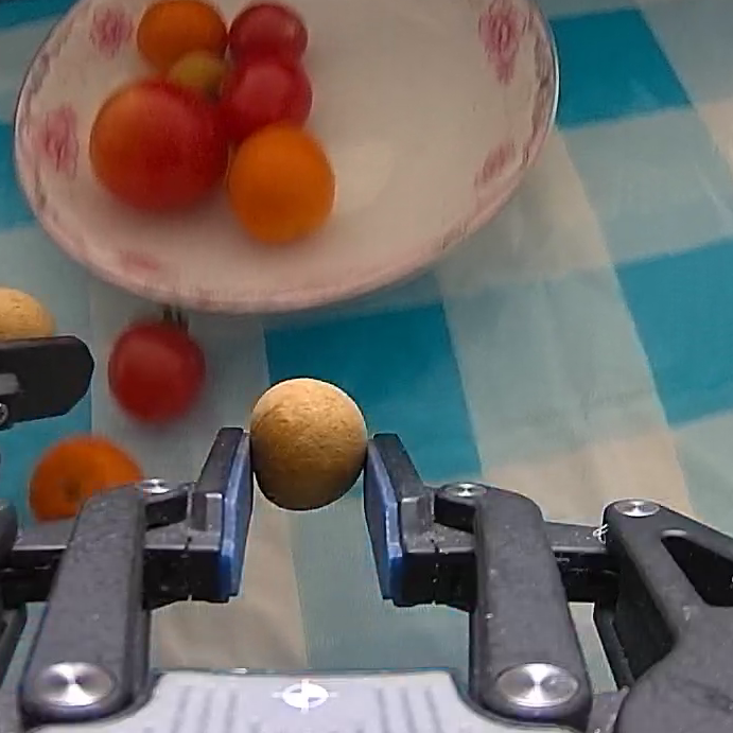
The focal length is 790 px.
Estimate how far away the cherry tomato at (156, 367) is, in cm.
22.4
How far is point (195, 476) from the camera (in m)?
0.216
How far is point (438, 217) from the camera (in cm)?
22.9
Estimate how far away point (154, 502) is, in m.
0.099
